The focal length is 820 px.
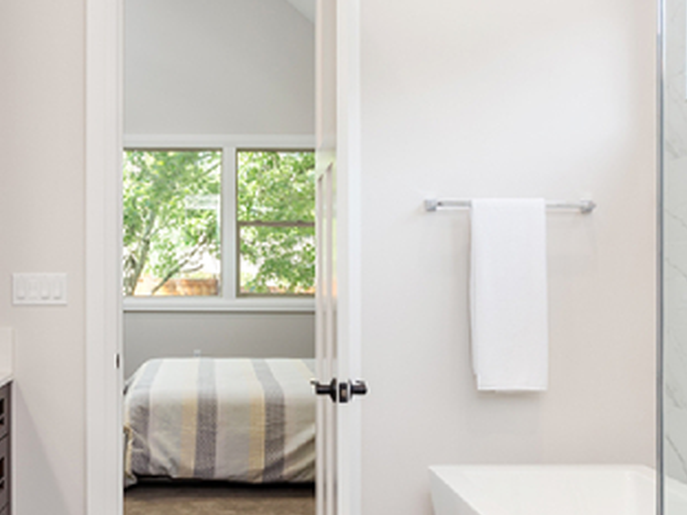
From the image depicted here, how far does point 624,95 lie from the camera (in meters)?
2.93

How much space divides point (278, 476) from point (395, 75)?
2027mm

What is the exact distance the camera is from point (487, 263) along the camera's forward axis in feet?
8.92

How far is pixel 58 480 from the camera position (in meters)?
2.57

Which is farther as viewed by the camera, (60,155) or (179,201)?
(179,201)

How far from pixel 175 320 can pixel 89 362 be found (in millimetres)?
3533

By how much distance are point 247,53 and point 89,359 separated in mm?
3954

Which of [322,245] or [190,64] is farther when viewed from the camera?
[190,64]

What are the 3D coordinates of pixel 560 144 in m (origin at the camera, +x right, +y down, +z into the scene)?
(0.70, -0.37, 2.88)

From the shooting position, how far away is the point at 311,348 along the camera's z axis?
6.15 metres

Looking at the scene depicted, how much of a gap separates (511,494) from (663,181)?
170 cm

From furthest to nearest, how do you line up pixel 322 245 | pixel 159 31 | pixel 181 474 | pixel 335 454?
pixel 159 31, pixel 181 474, pixel 322 245, pixel 335 454

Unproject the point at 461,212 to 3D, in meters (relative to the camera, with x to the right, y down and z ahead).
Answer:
(0.37, -0.15, 2.80)

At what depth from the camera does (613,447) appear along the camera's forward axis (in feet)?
9.47

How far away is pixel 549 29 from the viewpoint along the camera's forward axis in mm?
2882

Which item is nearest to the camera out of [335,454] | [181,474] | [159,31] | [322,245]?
[335,454]

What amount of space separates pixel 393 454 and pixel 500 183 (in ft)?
3.18

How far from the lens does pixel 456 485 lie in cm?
241

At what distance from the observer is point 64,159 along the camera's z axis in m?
2.59

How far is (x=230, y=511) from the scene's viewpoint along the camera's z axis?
355 centimetres

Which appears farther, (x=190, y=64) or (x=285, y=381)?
(x=190, y=64)

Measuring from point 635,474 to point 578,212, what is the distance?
2.82 feet

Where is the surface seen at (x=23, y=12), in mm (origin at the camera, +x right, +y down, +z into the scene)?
(-1056, -805, 2592)
